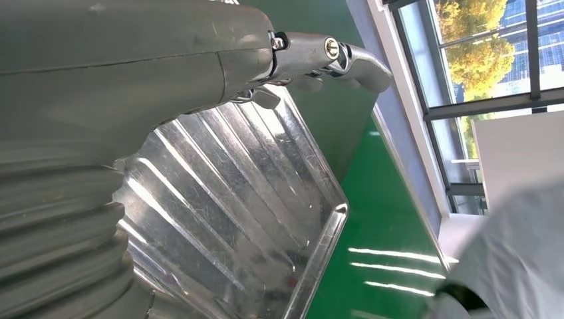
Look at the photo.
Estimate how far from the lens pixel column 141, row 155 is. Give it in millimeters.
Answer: Roughly 240 mm.
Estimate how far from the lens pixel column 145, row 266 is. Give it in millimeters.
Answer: Roughly 235 mm.
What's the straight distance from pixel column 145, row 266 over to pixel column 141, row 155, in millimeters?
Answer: Best guess: 92 mm.
